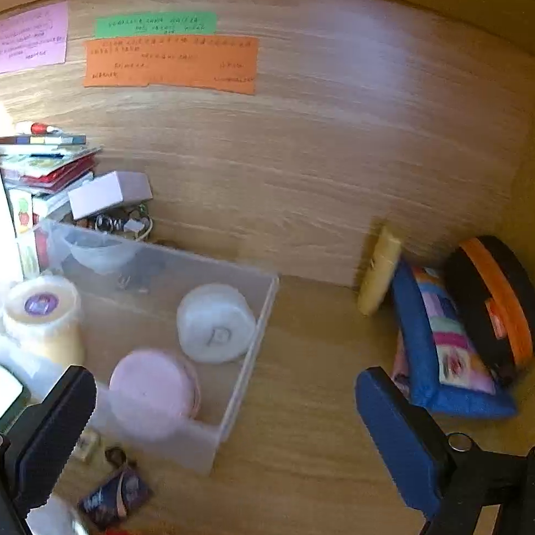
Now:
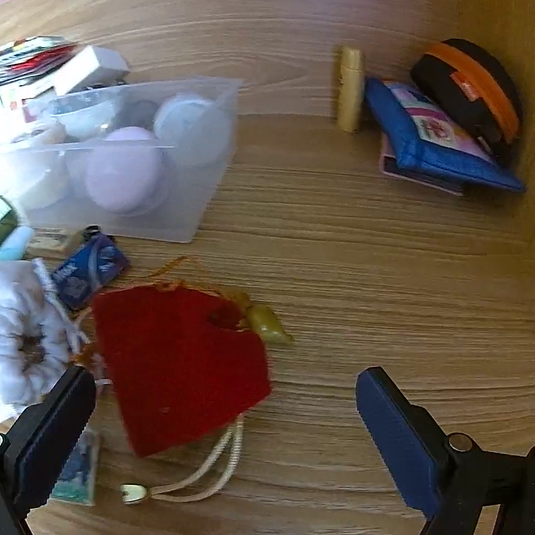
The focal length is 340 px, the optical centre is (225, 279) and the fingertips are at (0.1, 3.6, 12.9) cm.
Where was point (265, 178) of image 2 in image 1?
[285, 391]
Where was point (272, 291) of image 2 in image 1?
out of view
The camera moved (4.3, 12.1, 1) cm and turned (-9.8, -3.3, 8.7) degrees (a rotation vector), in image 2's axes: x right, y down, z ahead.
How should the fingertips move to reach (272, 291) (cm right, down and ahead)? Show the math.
In image 1: out of view, so can't triangulate
Depth by eye ≈ 18.6 cm
Right of the camera = (x - centre x) × depth / focal length = (272 - 225) × 18.6 / 340 = 2.6 cm
Down from the camera = (y - centre y) × depth / focal length = (291 - 279) × 18.6 / 340 = 0.7 cm
From the fingertips = (right, down, depth) - fingertips = (2.6, 0.7, 18.6) - (0.1, 3.6, 12.9) = (2.5, -2.9, 5.7) cm
Between the fingers? no
